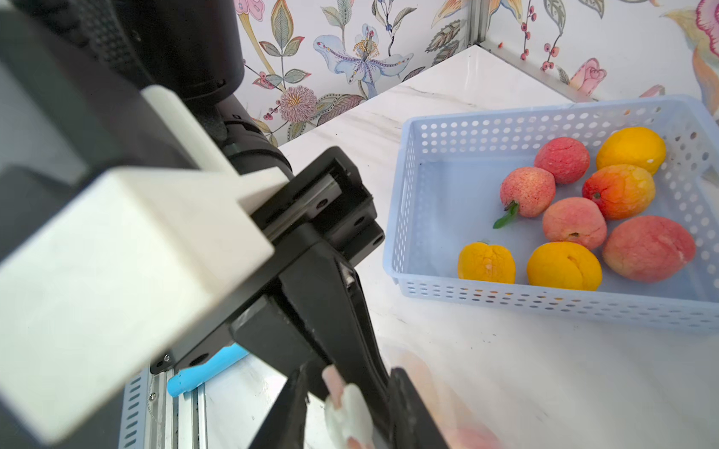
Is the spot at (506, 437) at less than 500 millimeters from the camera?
Yes
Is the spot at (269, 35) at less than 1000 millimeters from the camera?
Yes
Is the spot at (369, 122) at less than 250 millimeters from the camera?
No
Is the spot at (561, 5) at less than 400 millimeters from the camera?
No
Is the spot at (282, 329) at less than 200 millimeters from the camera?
Yes
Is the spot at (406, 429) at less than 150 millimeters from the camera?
Yes
